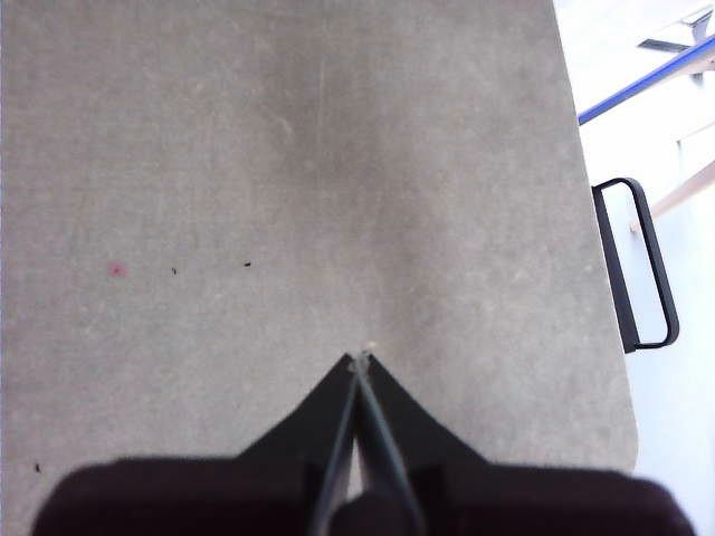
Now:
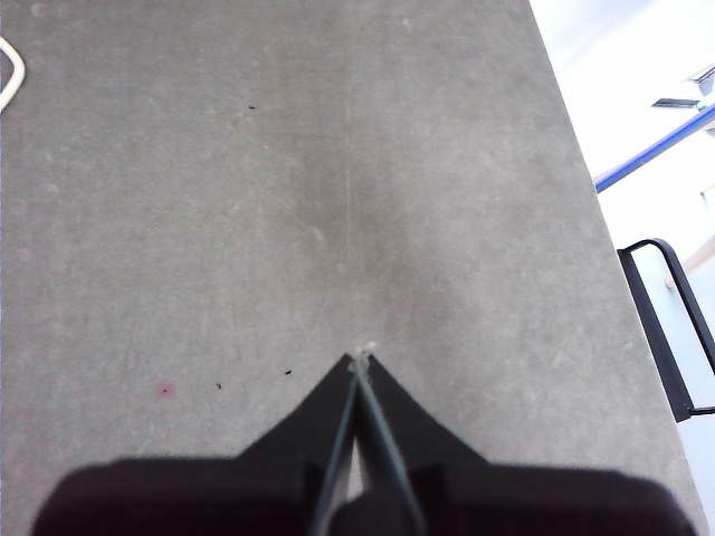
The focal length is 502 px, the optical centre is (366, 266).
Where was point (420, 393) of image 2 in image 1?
[380, 296]
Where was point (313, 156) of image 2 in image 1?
[286, 41]
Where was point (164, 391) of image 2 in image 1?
[116, 271]
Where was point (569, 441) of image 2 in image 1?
[519, 352]
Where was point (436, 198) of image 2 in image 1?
[413, 101]
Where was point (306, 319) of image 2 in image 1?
[269, 214]
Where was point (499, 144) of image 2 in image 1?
[485, 52]
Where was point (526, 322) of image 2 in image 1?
[492, 237]
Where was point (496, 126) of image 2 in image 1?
[483, 32]
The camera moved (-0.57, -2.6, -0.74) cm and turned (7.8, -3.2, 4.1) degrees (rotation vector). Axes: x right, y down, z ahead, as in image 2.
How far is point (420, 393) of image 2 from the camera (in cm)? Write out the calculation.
Same point in image 1: (380, 296)
Lens distortion: small
Without the rotation = (380, 296) rotated by (-7.8, 3.2, -4.1) degrees = (413, 364)
Shift in y = 364 - 393 = -29 px
Pixels from centre = 364 - 266 = 98 px
Depth = (focal length * move down - pixels from centre * move ahead) / shift = (502 * (-2.6) - 98 * (-0.74)) / (-29) = (-1305.2 - (-72.52)) / (-29) = -1232.68 / (-29) = 42.5 cm
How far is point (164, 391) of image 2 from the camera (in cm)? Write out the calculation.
Same point in image 1: (116, 271)
Lens distortion: small
Without the rotation = (116, 271) rotated by (-7.8, 3.2, -4.1) degrees = (151, 356)
Shift in y = 356 - 391 = -35 px
Pixels from centre = 356 - 266 = 90 px
Depth = (focal length * move down - pixels from centre * move ahead) / shift = (502 * (-2.6) - 90 * (-0.74)) / (-35) = (-1305.2 - (-66.6)) / (-35) = -1238.6 / (-35) = 35.4 cm
